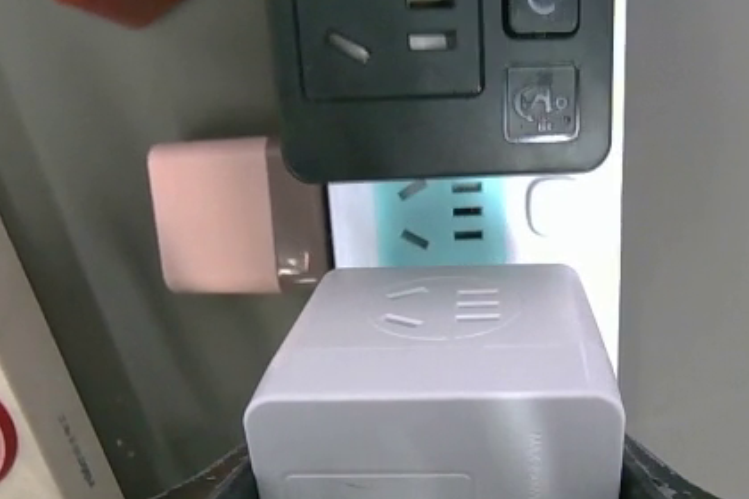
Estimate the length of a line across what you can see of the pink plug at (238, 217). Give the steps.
True span ≈ 4.1 cm
Endpoints: (233, 139), (243, 293)
Span in pixels = √((243 − 233)² + (293 − 139)²) = 154 px
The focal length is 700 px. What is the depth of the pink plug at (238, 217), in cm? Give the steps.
Distance = focal length × true span / span in pixels = 700 × 4.1 / 154 = 18.6 cm
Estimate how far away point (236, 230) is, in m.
0.185
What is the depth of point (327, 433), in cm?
10.8
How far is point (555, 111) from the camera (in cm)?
12.2
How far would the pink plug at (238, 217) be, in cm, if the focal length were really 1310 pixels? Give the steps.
Distance = focal length × true span / span in pixels = 1310 × 4.1 / 154 = 34.9 cm
